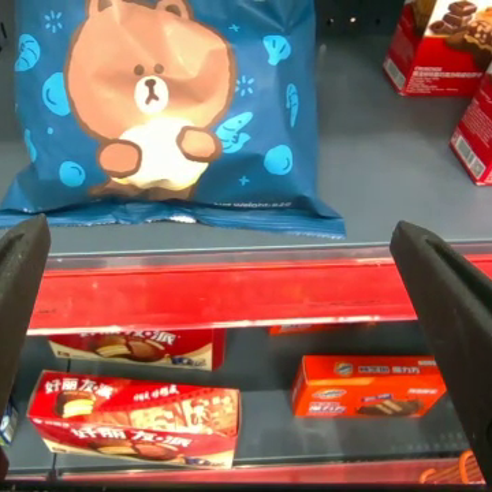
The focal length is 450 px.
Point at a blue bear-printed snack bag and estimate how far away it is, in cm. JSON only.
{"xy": [164, 84], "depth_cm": 22.6}
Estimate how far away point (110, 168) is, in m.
0.244
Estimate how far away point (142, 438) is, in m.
0.519
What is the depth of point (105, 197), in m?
0.260
